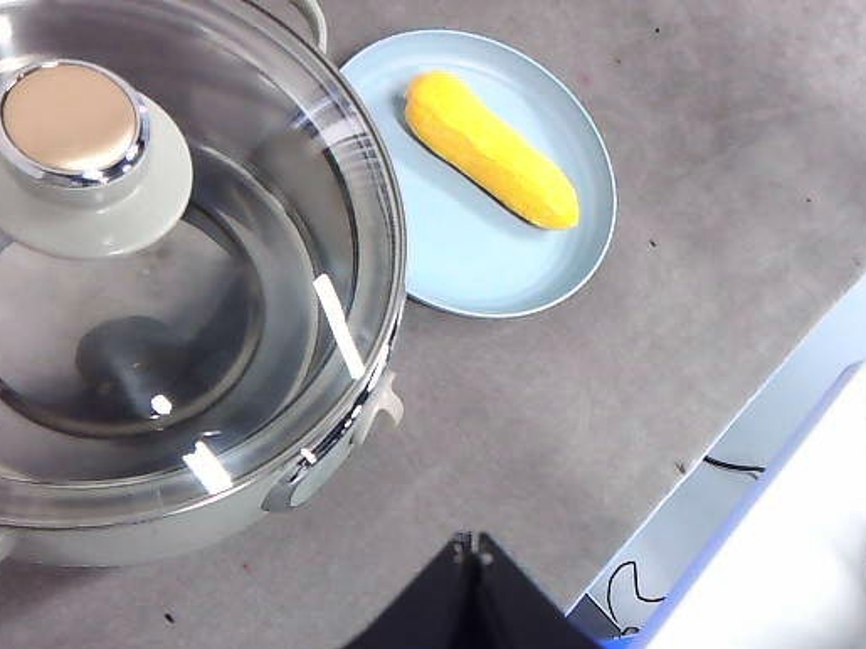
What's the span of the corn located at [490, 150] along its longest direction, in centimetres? about 13.4cm
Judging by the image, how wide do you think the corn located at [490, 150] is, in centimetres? about 4.2cm
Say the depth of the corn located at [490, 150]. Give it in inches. about 18.5in
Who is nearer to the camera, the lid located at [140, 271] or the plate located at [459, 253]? the lid
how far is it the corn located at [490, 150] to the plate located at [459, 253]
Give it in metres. about 0.065m
